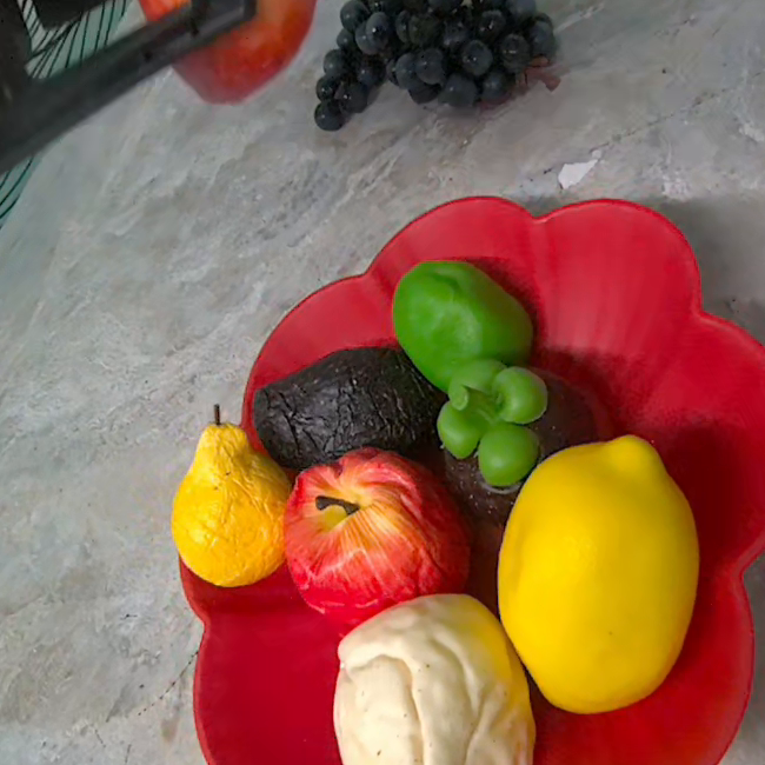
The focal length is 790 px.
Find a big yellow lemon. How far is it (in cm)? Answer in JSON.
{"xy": [600, 538], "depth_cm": 23.4}
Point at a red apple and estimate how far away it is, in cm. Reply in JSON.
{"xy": [372, 523], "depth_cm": 28.4}
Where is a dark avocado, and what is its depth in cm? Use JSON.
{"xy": [357, 400], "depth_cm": 33.4}
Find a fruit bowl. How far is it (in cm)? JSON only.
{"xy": [600, 268], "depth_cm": 32.6}
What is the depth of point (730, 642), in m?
0.229
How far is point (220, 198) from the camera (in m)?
0.557
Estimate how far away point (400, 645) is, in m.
0.252
